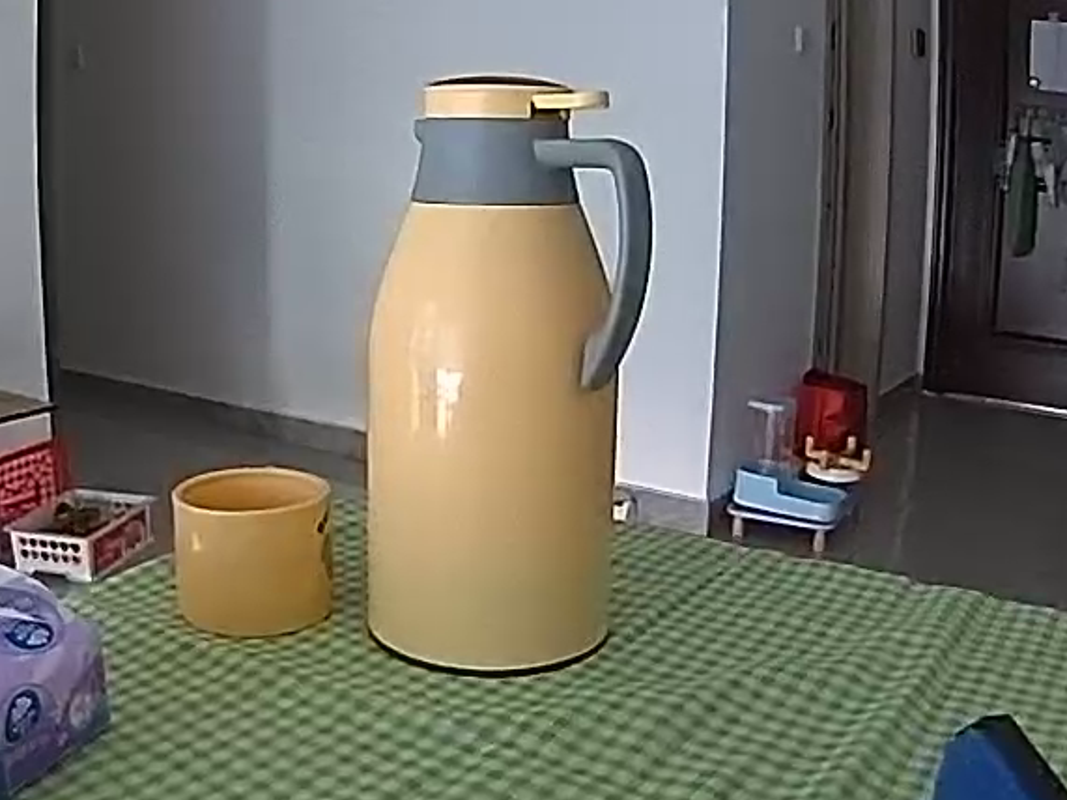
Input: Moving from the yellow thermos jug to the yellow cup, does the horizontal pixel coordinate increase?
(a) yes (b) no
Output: (b)
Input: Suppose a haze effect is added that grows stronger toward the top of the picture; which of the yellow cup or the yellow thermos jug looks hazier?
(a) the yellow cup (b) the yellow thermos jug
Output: (b)
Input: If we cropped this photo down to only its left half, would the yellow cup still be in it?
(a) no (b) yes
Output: (b)
